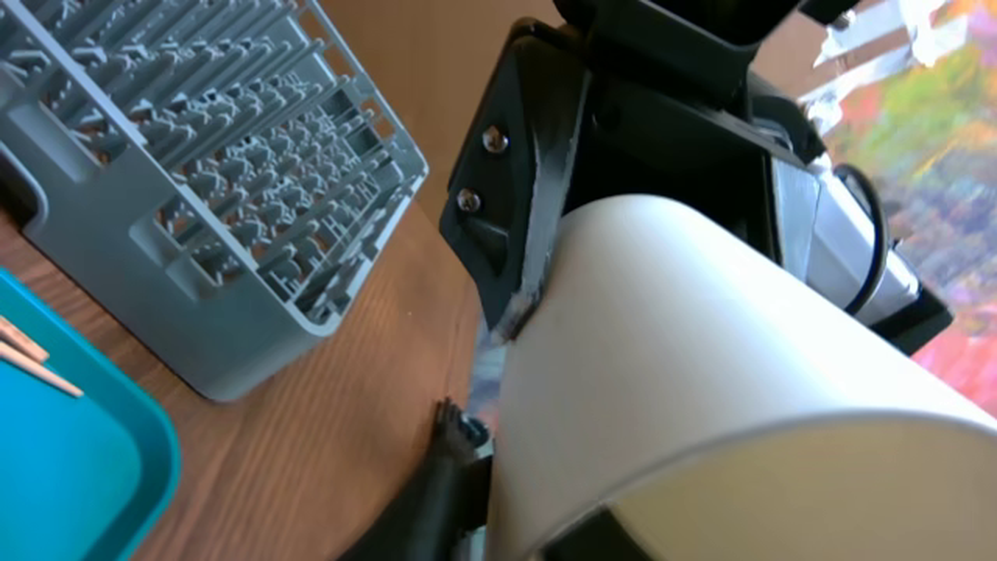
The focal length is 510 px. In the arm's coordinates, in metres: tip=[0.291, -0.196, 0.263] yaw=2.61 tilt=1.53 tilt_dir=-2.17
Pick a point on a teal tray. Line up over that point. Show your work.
Teal tray: at (88, 446)
Where the gripper would land: below the picture
Error right in the picture ≈ -0.003 m
Error up in the picture ≈ 0.130 m
Picture right, in the arm's axes = (cos(yaw), sin(yaw)) = (cos(2.61), sin(2.61)) = (-0.862, 0.507)
Picture up, in the arm's axes = (-sin(yaw), cos(yaw)) = (-0.507, -0.862)
Move = error right × picture right + error up × picture up = -0.003 × (-0.862, 0.507) + 0.130 × (-0.507, -0.862) = (-0.063, -0.114) m
New position = tip + move = (0.291, -0.196) + (-0.063, -0.114) = (0.228, -0.310) m
Length of the move = √((-0.063)² + (-0.114)²) = 0.130 m
Lined up already (within 0.02 m)? 0.130 ≥ 0.02, so no
